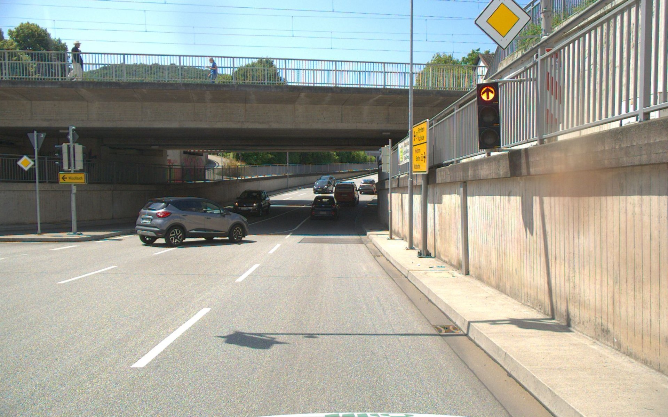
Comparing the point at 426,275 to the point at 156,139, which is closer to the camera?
the point at 426,275

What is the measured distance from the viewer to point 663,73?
4796 millimetres

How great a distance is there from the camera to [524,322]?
670cm

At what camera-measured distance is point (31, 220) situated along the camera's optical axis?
2774cm

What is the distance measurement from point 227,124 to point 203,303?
2089 centimetres

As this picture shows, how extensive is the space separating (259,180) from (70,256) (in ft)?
155

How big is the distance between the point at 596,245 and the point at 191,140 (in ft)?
116

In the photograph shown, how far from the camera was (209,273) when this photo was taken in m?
12.1

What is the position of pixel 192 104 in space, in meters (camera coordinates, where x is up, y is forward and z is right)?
(4.82, 28.09, -7.33)

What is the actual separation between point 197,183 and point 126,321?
3864 centimetres

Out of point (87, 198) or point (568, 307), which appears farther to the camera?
point (87, 198)

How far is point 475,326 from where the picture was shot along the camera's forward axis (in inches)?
268

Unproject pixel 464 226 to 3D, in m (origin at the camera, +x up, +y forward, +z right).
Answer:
(-0.41, 11.23, 2.50)

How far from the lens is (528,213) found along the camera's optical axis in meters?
7.78

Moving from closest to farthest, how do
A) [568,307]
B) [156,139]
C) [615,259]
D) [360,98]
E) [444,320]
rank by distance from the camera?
[615,259] → [568,307] → [444,320] → [360,98] → [156,139]

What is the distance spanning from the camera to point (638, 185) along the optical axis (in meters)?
5.03

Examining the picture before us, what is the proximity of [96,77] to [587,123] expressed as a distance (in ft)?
76.8

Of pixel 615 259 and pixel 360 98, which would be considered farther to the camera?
pixel 360 98

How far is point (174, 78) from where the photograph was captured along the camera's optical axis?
83.2 feet

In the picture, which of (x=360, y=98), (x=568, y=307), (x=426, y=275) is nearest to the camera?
(x=568, y=307)

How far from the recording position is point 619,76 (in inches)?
218

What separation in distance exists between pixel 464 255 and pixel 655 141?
7.17 metres

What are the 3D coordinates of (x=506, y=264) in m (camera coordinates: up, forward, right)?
(-0.89, 8.79, 2.61)
